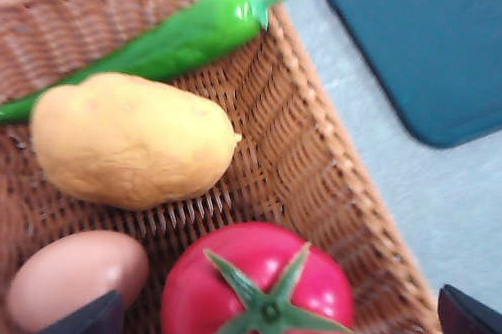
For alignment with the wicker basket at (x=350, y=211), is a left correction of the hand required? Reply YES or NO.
NO
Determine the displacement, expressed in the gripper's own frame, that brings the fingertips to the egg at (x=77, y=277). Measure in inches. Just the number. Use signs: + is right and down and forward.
-3.5, 1.3, 2.7
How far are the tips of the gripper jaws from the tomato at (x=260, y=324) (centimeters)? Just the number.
4.7
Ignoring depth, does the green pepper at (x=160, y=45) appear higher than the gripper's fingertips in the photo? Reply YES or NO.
YES
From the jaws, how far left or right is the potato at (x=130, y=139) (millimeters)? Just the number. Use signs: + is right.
-70
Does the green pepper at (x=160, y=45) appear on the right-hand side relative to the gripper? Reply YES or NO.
NO
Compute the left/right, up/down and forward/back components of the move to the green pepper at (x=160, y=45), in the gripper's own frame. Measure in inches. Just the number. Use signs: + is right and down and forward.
-2.7, -2.3, 6.1
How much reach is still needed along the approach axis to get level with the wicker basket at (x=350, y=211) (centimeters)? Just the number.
9.2
